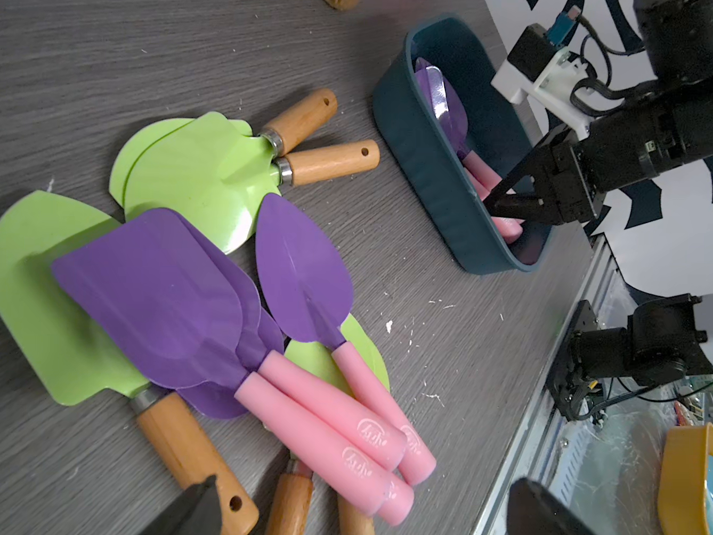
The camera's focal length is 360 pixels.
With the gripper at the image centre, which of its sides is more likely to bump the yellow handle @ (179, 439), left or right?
left

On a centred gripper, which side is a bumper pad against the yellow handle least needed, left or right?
right

